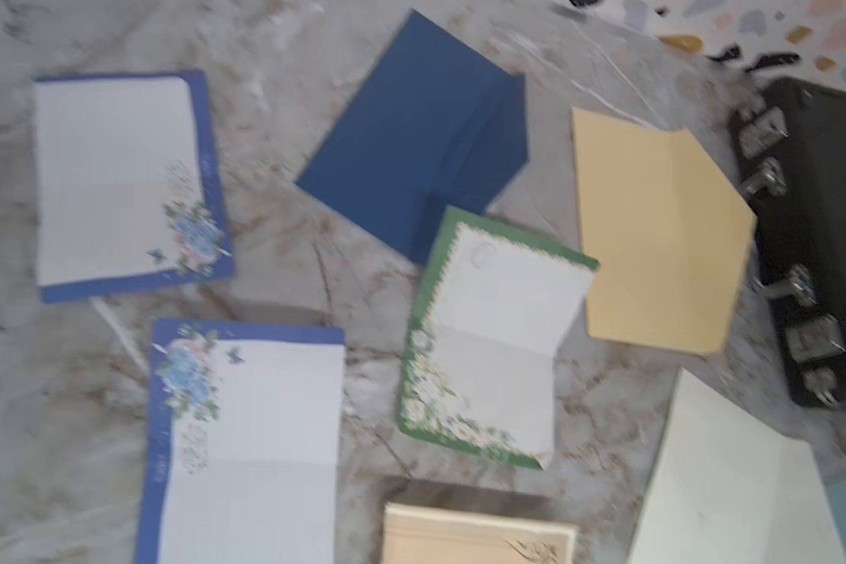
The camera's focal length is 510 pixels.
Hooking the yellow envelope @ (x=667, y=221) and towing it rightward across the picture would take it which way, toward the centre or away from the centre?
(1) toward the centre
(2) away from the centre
(2)
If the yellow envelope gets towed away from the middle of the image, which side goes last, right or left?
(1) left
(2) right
(1)
